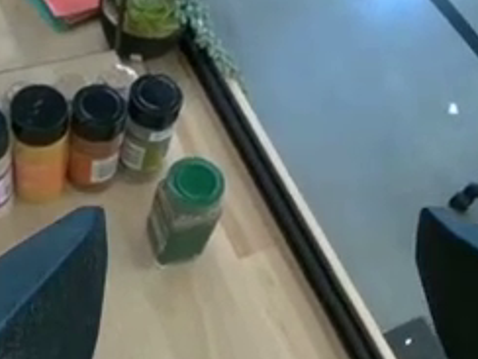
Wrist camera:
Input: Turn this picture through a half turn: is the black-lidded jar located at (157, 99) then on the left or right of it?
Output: right
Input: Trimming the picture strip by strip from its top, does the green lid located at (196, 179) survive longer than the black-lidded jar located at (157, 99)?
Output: yes
